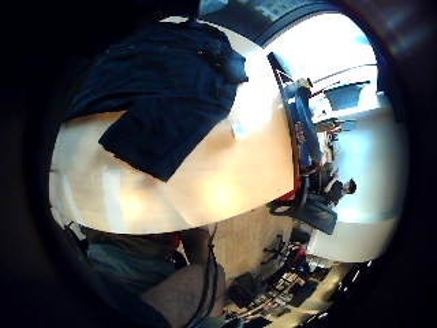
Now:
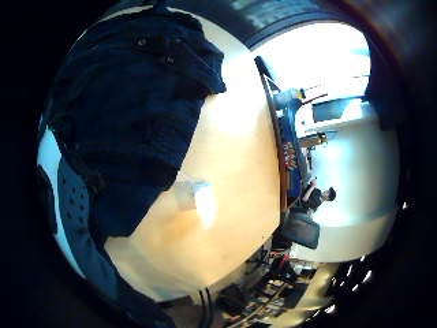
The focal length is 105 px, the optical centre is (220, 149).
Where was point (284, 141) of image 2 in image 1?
[295, 121]
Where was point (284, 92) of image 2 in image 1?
[294, 82]
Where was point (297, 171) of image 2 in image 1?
[306, 144]
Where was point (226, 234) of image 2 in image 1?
[250, 168]
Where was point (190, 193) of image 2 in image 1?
[232, 135]
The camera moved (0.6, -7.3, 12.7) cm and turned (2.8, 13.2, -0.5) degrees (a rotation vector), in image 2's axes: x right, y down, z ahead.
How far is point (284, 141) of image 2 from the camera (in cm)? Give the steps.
Same point in image 1: (295, 121)
Lens distortion: too large to triangulate
Depth ≈ 32.9 cm
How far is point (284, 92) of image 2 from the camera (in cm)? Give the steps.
Same point in image 1: (294, 82)
Lens distortion: too large to triangulate
Depth ≈ 36.5 cm
